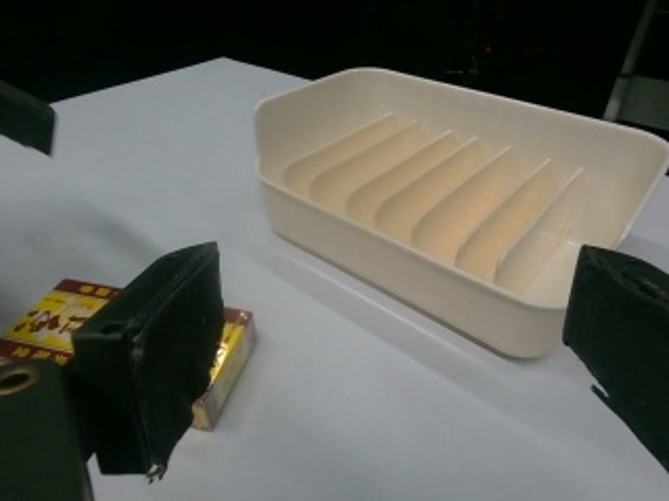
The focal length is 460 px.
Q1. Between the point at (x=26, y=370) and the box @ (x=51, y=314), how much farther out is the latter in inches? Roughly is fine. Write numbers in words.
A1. seven inches

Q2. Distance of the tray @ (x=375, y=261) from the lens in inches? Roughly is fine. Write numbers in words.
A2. eleven inches

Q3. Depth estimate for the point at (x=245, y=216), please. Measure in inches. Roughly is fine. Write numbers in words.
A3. fourteen inches

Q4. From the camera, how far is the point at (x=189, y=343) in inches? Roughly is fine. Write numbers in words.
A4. three inches

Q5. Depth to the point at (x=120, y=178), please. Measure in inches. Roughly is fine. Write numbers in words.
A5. sixteen inches

